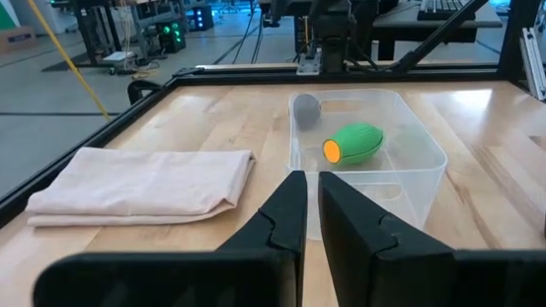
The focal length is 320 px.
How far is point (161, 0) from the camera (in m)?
4.201
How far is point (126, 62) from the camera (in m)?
3.642
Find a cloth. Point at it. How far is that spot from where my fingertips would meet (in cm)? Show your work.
Where the fingertips would meet: at (314, 188), depth ≈ 11.0 cm
Cloth: at (118, 188), depth ≈ 36.4 cm
Ahead = object depth − fingertip depth = 36.4 − 11.0 = 25.4 cm
Right of the fingertips ≈ -20.0 cm
Down from the fingertips ≈ 4.5 cm
Total distance = √(ahead² + right² + down²) = √(25.4² + (-20.0)² + 4.5²) = 32.6 cm
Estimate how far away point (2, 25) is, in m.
4.940
